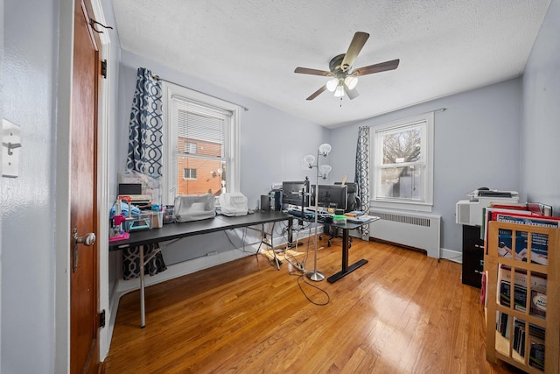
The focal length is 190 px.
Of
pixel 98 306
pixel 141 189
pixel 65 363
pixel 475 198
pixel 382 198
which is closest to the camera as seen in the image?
pixel 65 363

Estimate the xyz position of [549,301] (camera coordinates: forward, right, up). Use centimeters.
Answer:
(112, 160, -68)

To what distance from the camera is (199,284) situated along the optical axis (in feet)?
7.16

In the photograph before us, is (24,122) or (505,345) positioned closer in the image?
(24,122)

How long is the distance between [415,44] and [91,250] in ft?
10.2

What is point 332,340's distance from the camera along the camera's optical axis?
1449 millimetres

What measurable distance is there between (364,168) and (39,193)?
4062 millimetres

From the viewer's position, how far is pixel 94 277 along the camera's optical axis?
3.75 ft

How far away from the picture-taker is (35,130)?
496mm

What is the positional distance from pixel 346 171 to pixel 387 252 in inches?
74.5

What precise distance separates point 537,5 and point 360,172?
2.64 m

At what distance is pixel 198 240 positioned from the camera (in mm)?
2516

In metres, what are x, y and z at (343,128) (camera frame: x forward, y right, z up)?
(4.40, 1.47, 1.36)

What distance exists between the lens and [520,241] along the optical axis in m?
1.26

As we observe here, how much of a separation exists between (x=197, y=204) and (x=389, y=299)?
234 centimetres

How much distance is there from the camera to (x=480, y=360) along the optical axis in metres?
1.30

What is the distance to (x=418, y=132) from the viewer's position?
338cm

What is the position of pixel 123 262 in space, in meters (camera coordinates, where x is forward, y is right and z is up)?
(1.94, -1.59, -0.77)

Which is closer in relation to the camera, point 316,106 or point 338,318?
point 338,318

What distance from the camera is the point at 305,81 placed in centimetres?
261

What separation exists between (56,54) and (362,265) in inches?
127

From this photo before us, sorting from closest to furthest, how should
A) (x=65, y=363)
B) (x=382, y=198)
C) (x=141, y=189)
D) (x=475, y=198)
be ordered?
(x=65, y=363) < (x=141, y=189) < (x=475, y=198) < (x=382, y=198)
